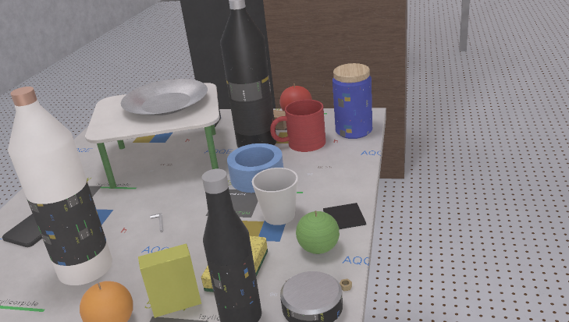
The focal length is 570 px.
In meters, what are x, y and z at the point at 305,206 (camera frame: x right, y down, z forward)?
(0.038, 0.081, 1.022)

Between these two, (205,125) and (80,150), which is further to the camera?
(80,150)

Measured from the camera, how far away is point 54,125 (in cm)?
79.9

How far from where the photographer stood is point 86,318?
768mm

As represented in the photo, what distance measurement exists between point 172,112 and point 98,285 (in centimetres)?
44.9

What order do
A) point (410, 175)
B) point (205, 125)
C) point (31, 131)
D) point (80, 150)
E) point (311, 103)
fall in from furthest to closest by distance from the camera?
point (410, 175) > point (80, 150) > point (311, 103) > point (205, 125) > point (31, 131)

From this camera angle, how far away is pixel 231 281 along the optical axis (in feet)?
2.412

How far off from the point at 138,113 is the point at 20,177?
33.6 cm

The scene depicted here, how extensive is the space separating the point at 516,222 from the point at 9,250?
177.6 cm

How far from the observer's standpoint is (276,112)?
1.303 metres

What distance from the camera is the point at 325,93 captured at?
7.708 feet

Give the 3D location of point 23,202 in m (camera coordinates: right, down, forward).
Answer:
(-0.515, 0.082, 1.131)

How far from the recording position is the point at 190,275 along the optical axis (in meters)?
0.801

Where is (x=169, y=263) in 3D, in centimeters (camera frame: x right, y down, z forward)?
(-15.7, 14.1, 78.1)

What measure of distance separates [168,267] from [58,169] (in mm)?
208

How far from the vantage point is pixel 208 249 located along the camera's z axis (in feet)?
2.358

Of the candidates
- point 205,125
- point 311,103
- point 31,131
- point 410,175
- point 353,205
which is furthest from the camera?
point 410,175

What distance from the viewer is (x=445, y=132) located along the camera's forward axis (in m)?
2.815

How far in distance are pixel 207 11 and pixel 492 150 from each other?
146.5 cm

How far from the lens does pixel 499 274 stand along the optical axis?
1917 mm

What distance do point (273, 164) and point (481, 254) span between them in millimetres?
1229

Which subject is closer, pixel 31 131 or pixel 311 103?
pixel 31 131
